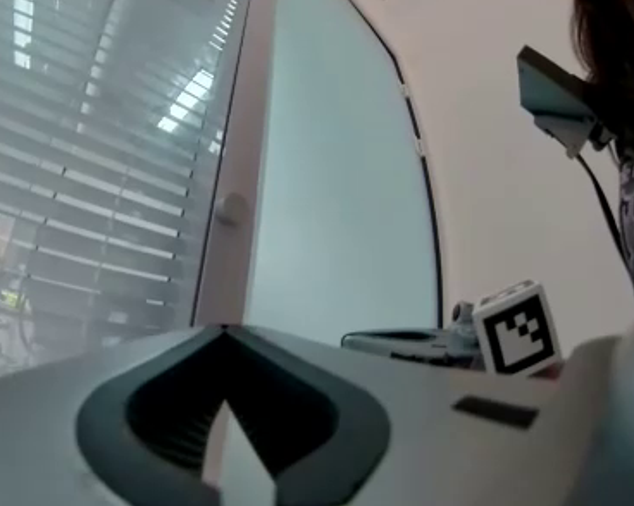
[INFO] distance camera to the spot at <414, 259>: 83.6 centimetres
[INFO] distance camera to the blinds seen at <23, 152>: 11.1 centimetres
[INFO] distance camera to the spot at <71, 203>: 14.9 centimetres
[INFO] distance camera to the spot at <90, 85>: 15.1 centimetres
[INFO] distance camera to the spot at <45, 191>: 13.1 centimetres
[INFO] distance camera to the spot at <471, 219>: 116.9 centimetres
